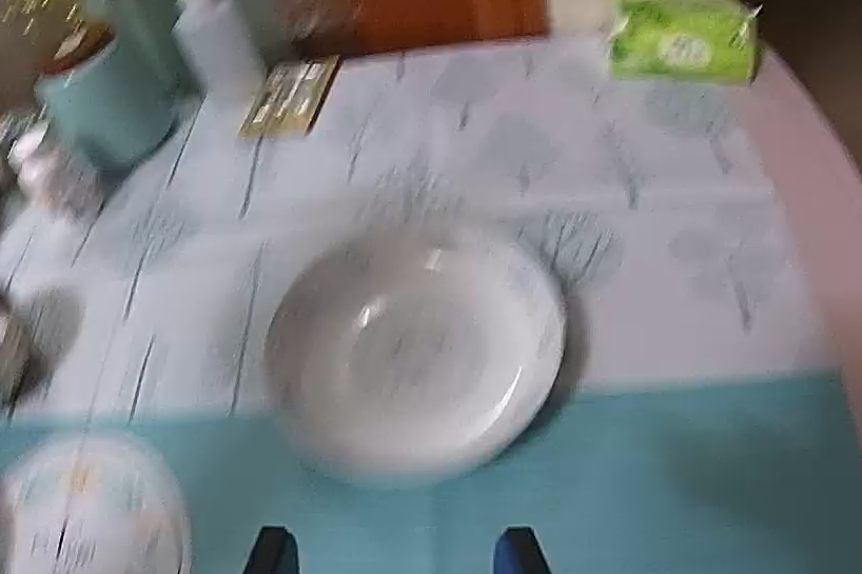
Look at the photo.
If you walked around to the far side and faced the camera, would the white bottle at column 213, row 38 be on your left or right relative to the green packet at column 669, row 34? Right
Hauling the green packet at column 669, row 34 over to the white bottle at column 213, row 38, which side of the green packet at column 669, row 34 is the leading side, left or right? Left
